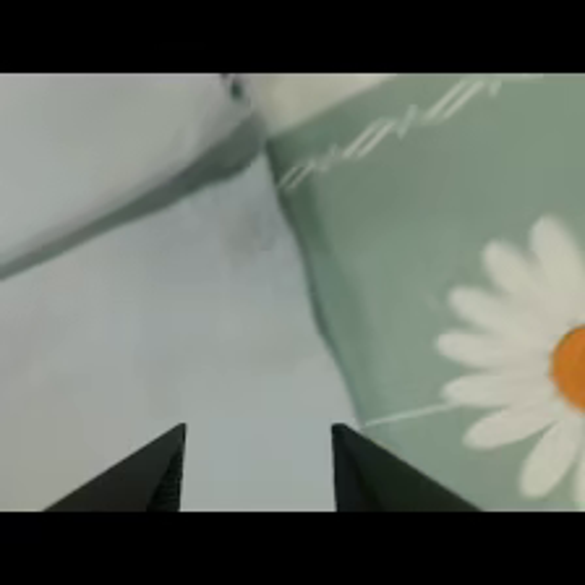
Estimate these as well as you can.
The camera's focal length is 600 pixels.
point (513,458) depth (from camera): 24.6 centimeters.
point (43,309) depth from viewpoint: 35.4 centimeters.
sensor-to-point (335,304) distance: 26.5 centimeters.
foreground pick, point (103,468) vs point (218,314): Point (218,314).
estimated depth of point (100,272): 32.8 centimeters.
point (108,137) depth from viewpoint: 30.5 centimeters.
